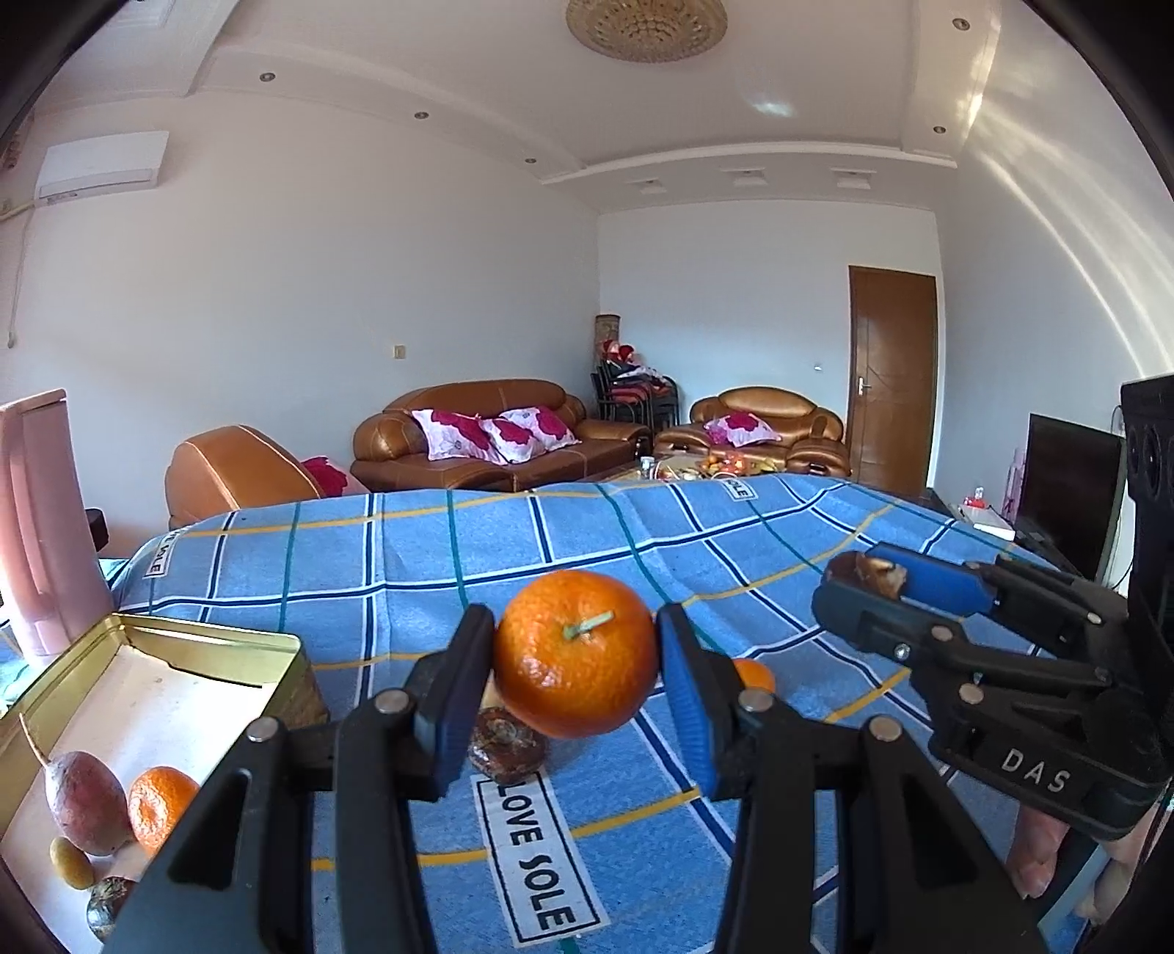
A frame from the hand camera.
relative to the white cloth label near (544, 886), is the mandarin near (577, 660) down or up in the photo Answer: Up.
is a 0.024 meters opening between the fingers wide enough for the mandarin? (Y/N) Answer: N.
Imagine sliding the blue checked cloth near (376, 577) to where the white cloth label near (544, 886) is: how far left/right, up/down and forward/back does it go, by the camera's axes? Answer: 0.151 meters to the right, then 0.089 meters down, then 0.213 meters back.
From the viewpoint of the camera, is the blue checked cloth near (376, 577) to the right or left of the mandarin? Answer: Left.
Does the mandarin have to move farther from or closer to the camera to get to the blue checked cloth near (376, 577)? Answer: Farther.
